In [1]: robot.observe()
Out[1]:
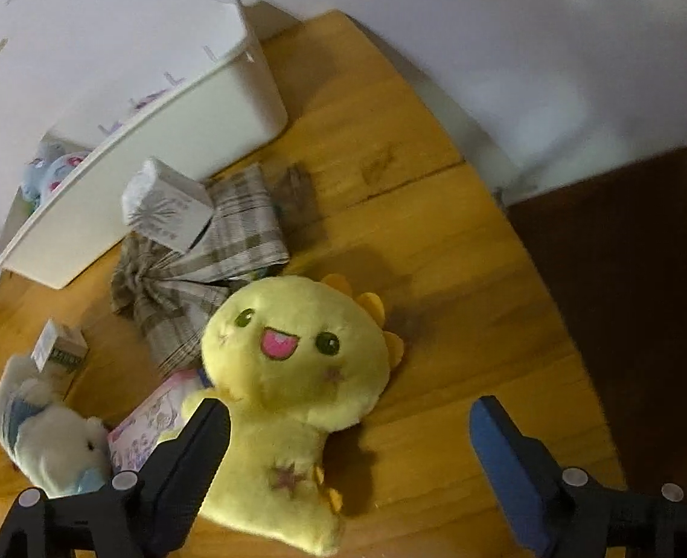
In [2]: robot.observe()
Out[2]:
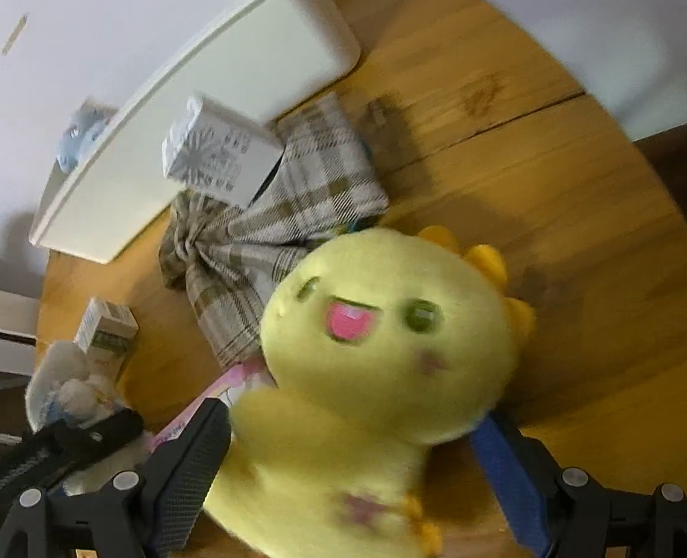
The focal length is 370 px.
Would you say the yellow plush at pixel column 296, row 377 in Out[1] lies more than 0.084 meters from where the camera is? Yes.
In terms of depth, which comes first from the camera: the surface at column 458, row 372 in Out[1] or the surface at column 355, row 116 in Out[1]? The surface at column 458, row 372 in Out[1].
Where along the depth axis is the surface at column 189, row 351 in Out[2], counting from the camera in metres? 0.198 meters.
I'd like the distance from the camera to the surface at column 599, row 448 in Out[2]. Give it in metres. 0.089 meters.
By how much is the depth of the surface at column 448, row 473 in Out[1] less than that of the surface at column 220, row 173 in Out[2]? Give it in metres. 0.024 meters.
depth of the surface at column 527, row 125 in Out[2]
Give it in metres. 0.139 meters.
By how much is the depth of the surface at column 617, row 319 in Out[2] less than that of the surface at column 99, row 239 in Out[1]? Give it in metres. 0.201 meters.
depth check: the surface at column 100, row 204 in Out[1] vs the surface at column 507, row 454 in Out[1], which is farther The surface at column 100, row 204 in Out[1].
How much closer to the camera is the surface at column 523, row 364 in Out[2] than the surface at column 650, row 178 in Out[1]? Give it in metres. 0.686 meters.
